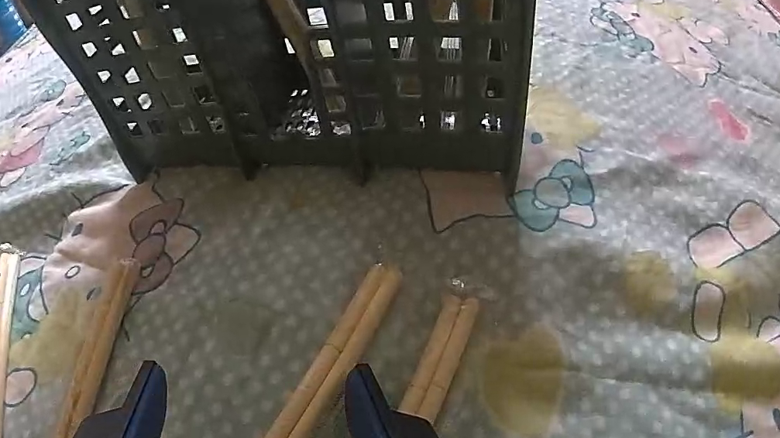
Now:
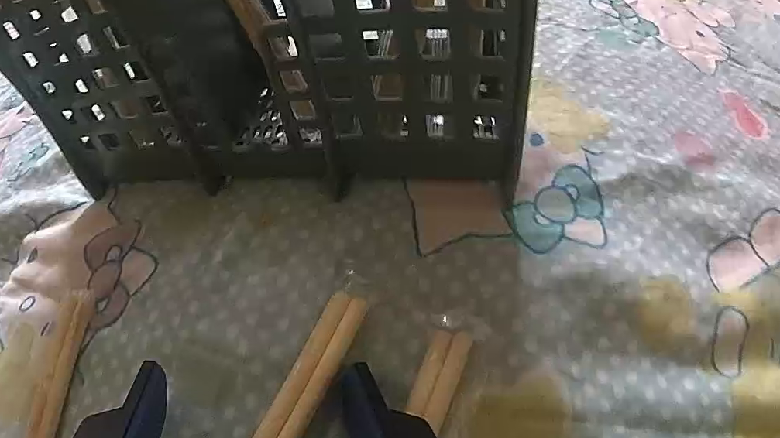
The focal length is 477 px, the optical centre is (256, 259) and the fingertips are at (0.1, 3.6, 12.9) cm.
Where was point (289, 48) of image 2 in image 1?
[322, 50]
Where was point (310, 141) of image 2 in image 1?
[340, 132]
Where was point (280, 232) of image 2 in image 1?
[311, 210]
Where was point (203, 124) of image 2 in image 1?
[245, 114]
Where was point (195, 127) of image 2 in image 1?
[238, 116]
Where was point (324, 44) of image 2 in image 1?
[357, 47]
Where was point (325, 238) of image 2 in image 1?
[352, 216]
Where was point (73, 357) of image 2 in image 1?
[118, 318]
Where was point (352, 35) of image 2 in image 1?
[380, 41]
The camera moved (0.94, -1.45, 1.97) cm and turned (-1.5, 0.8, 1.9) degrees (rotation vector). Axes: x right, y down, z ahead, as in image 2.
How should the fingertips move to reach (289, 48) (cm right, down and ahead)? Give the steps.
Match in image 1: (322, 50)
Lens distortion: too large to triangulate
Depth ≈ 12.4 cm
Right of the camera ≈ 0.9 cm
Down from the camera ≈ -5.9 cm
From the fingertips = (right, down, depth) − fingertips = (0.9, -5.9, 12.4) − (0.1, 3.6, 12.9) = (0.8, -9.5, -0.5) cm
Between the fingers? no
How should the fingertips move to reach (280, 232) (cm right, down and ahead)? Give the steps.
Match in image 1: (311, 210)
Lens distortion: small
Corrected for the turn = (311, 210) rotated by (1.5, -0.8, -1.9) degrees = (303, 196)
Parallax in y = 196 − 232 = -36 px
Pixels from centre = 196 − 259 = -63 px
Depth = (focal length × move down − pixels from centre × move ahead) ÷ parallax = (477 × (-1.45) − (-63) × 1.97) ÷ (-36) = (-691.65 − (-124.11)) ÷ (-36) = -567.54 ÷ (-36) = 15.8 cm
Right of the camera = (x − centre x) × depth ÷ focal length = (280 − 256) × 15.8 ÷ 477 = 0.8 cm
Down from the camera = (y − centre y) × depth ÷ focal length = (232 − 259) × 15.8 ÷ 477 = -0.9 cm
From the fingertips = (right, down, depth) − fingertips = (0.8, -0.9, 15.8) − (0.1, 3.6, 12.9) = (0.7, -4.5, 2.9) cm
Between the fingers? no
